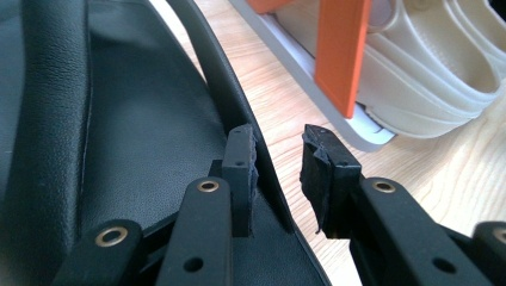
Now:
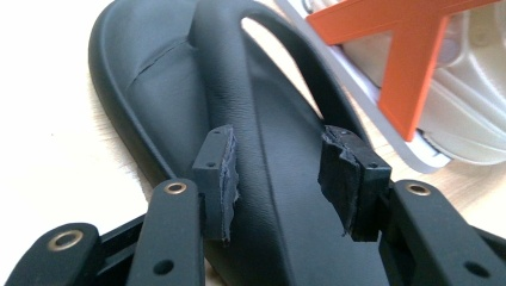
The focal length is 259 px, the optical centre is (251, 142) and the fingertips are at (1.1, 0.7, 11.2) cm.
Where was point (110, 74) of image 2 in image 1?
out of view
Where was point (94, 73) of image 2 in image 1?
out of view
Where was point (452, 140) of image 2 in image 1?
[395, 113]
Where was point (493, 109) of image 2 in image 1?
[432, 76]
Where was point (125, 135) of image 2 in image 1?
out of view
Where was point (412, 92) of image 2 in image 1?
[347, 61]
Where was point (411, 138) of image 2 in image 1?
[351, 115]
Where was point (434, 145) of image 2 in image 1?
[377, 121]
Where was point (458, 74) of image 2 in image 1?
[394, 38]
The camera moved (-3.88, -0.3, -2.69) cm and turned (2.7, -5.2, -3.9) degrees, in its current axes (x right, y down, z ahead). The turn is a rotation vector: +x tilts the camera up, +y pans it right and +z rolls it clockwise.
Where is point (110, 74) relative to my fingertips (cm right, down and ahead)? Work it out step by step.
Match in image 1: out of view, so can't triangulate
Depth by eye ~ 13.3 cm
Right of the camera = (x - centre x) * depth / focal length = (110 - 251) * 13.3 / 259 = -7.2 cm
Down from the camera = (y - centre y) * depth / focal length = (74 - 142) * 13.3 / 259 = -3.5 cm
Offset = (right, down, depth) - fingertips = (-7.2, -3.5, 13.3) - (1.1, 0.7, 11.2) = (-8.3, -4.2, 2.1) cm
Is that point where the fingertips would close? no
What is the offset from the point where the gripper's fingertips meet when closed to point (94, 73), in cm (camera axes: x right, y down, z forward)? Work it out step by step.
Match in image 1: out of view, so can't triangulate
Depth by eye ~ 14.0 cm
Right of the camera = (x - centre x) * depth / focal length = (94 - 251) * 14.0 / 259 = -8.5 cm
Down from the camera = (y - centre y) * depth / focal length = (73 - 142) * 14.0 / 259 = -3.7 cm
Offset = (right, down, depth) - fingertips = (-8.5, -3.7, 14.0) - (1.1, 0.7, 11.2) = (-9.6, -4.4, 2.8) cm
Is that point where the fingertips would close? no
